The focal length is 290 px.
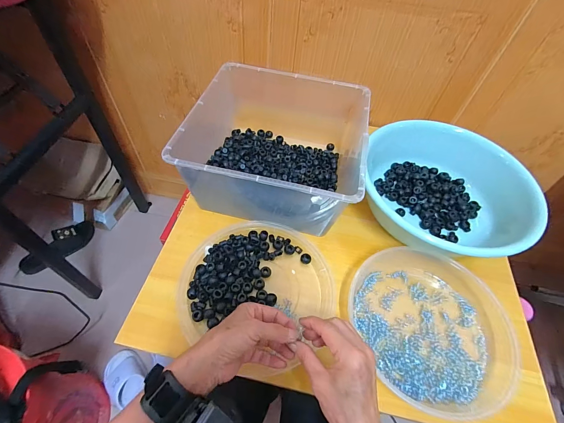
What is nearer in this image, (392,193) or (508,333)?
(508,333)

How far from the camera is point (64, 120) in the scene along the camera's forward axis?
26.78 inches

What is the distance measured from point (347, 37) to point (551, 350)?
1074mm

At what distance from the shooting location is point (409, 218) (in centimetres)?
56.1

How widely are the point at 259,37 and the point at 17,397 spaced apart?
2.584ft

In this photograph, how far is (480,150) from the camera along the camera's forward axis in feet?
1.746

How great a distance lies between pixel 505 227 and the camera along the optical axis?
544 millimetres

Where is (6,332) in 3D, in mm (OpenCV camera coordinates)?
(-771, 338, 787)

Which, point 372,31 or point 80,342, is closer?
point 372,31

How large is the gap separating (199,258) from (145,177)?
715 millimetres

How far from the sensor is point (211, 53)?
658mm

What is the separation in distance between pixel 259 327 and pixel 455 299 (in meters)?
0.341

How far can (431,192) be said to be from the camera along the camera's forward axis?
586mm

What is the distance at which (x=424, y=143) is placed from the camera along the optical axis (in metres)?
0.585

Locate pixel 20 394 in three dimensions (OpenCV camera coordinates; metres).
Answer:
(-0.426, 0.299, 0.461)

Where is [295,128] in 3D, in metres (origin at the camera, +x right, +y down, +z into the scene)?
(0.032, -0.194, 0.675)

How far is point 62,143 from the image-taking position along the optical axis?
940mm

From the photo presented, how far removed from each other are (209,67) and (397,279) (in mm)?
618

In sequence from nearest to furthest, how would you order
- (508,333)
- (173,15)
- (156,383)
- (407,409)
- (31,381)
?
1. (156,383)
2. (407,409)
3. (508,333)
4. (31,381)
5. (173,15)

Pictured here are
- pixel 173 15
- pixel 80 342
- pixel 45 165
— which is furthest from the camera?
pixel 45 165

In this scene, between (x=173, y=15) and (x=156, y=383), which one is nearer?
(x=156, y=383)

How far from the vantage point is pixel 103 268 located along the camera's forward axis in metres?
0.967

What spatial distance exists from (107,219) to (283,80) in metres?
0.808
